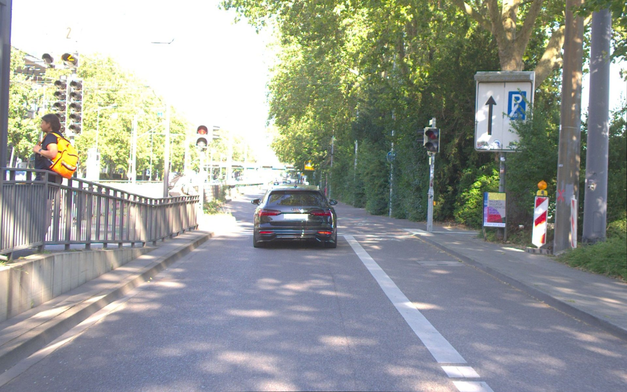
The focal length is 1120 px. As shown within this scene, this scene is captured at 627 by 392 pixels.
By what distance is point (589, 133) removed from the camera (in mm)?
24762

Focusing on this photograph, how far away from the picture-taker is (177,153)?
26.3 metres

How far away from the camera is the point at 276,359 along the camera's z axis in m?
10.1

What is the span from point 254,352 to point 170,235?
1370 centimetres

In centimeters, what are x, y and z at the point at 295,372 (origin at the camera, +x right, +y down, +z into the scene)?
(-14, 150, 939)

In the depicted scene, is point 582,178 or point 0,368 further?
point 582,178

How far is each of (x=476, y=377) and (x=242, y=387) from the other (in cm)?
193

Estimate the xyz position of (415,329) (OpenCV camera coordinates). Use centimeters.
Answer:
(113, 149, 1220)

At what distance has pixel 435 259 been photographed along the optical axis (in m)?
23.6

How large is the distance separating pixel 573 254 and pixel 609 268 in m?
5.19

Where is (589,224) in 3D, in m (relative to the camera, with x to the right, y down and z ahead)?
(6.44, 0.75, 25.90)

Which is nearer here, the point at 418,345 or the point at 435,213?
the point at 418,345

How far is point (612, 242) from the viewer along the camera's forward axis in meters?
22.3

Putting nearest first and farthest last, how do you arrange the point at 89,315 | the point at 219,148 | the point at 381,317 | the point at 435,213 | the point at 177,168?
the point at 89,315 < the point at 381,317 < the point at 177,168 < the point at 219,148 < the point at 435,213

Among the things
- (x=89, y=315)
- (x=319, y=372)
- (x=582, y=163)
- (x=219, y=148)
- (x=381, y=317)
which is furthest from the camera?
(x=219, y=148)

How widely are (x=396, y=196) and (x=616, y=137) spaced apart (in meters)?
29.8

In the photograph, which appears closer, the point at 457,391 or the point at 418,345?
the point at 457,391

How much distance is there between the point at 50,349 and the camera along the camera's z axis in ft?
33.9

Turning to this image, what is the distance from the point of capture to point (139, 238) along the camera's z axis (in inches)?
776

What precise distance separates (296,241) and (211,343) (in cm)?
1270

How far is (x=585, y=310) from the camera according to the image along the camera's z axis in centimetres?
1342

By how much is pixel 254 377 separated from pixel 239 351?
5.05 feet

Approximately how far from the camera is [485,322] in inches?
512
